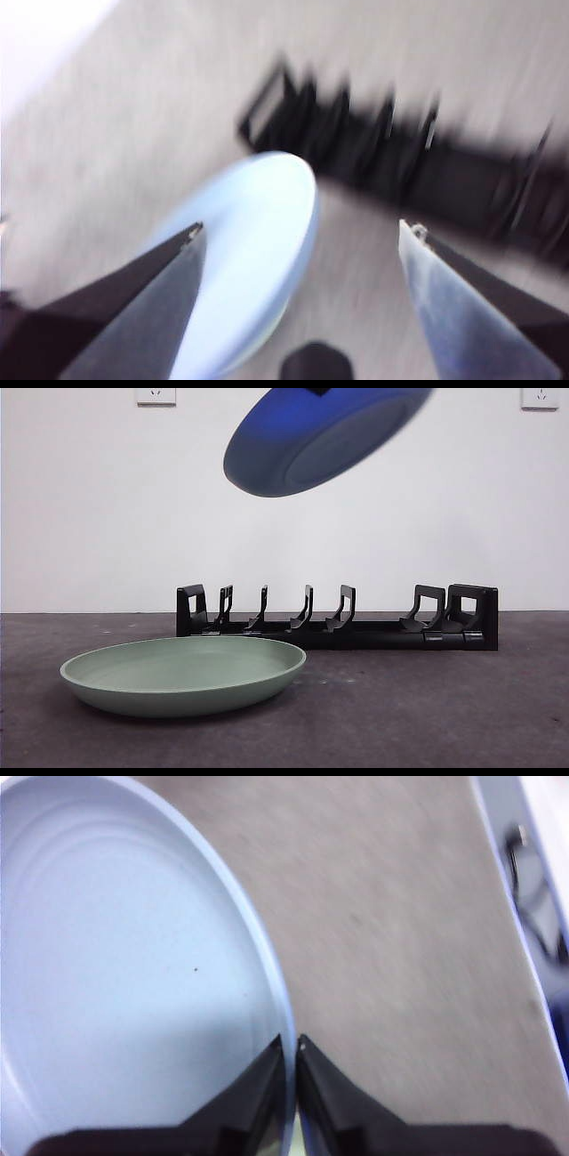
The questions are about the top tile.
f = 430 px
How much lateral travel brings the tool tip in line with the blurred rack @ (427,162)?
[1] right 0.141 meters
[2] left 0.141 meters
[1] right 0.141 meters
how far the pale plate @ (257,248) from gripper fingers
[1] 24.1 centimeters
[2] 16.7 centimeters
[1] 24.1 centimeters
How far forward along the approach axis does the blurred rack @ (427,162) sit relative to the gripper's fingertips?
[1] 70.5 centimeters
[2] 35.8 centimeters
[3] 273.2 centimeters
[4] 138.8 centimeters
[2] 35.8 centimeters
